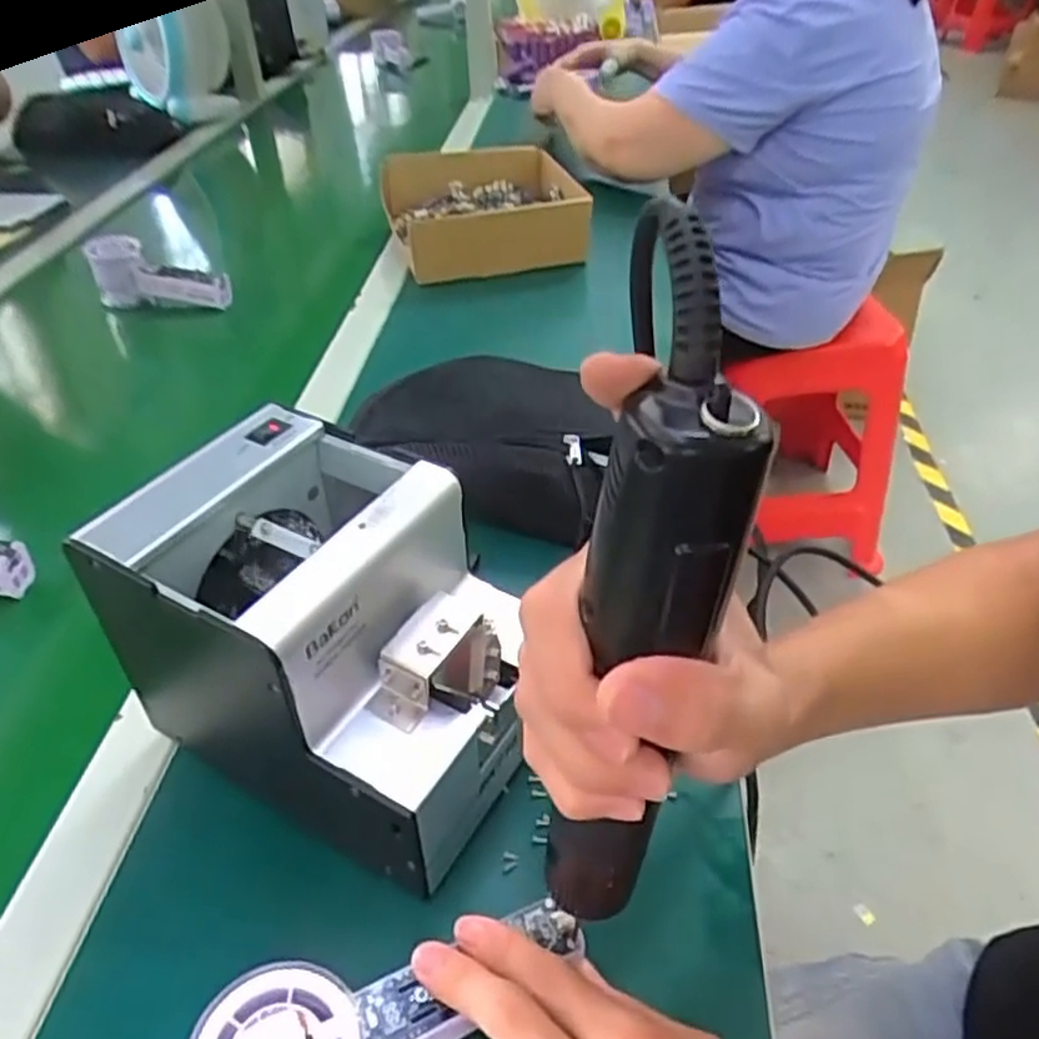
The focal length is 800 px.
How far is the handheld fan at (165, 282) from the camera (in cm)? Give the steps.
Endpoints: (92, 274), (226, 275)
True span ≈ 14.3 cm
Span in the image = √((226 - 92)² + (275 - 274)²) = 134 px
Depth = focal length · true span / span in the image = 800 · 14.3 / 134 = 85.4 cm
